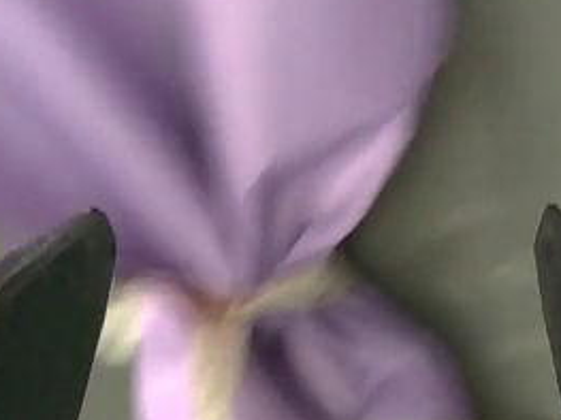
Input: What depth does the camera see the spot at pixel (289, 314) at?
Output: 313 mm
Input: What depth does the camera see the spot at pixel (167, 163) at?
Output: 279 mm
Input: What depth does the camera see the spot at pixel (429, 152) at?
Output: 337 mm
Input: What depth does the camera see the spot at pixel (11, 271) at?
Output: 115 mm
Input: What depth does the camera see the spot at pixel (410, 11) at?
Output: 277 mm
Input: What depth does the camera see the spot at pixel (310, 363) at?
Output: 310 mm
